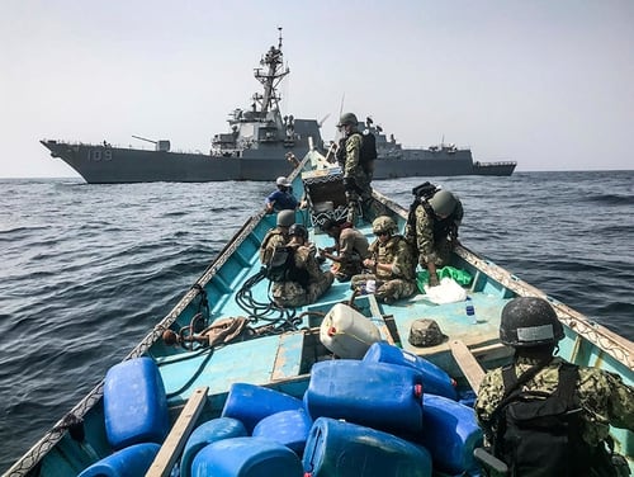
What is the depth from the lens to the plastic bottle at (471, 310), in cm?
576.2
